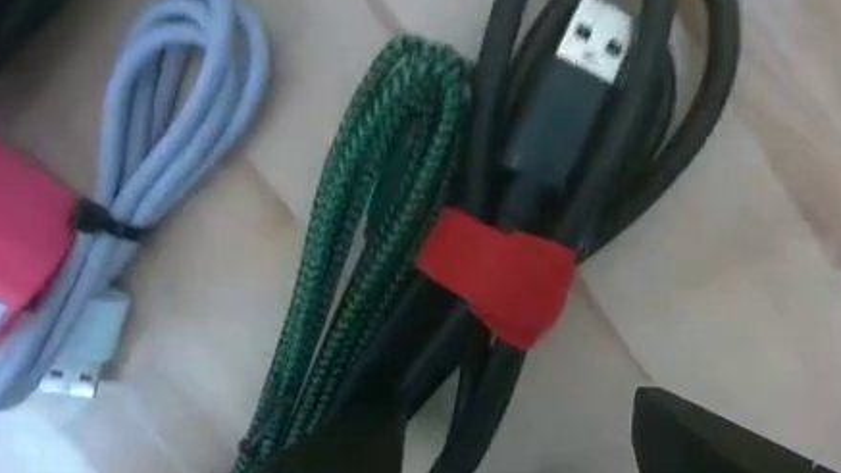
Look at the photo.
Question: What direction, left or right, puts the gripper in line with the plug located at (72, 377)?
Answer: left

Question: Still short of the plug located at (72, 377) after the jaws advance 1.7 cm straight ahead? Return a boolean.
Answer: True

